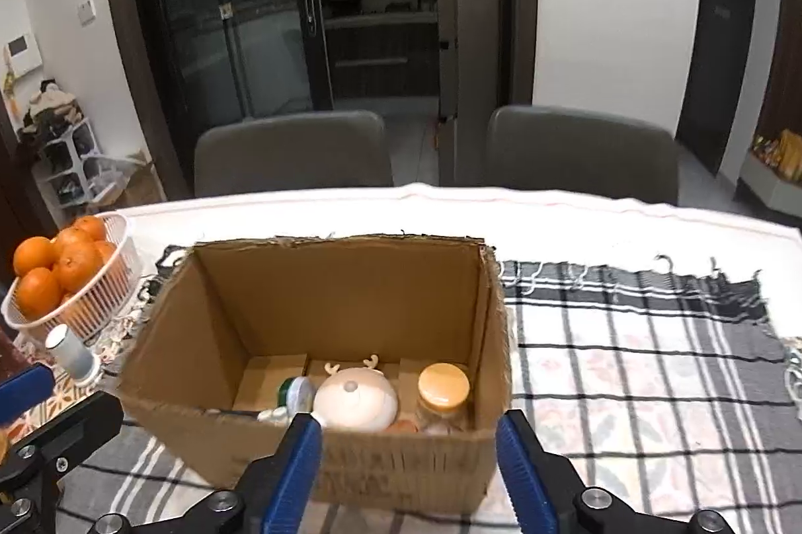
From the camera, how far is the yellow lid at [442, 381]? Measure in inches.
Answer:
Around 12.5 in.
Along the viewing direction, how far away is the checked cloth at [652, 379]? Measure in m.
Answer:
Around 0.359 m.
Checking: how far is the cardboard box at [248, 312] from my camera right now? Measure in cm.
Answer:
Around 34.7 cm.
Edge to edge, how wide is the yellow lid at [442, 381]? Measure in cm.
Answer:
Around 4.0 cm.
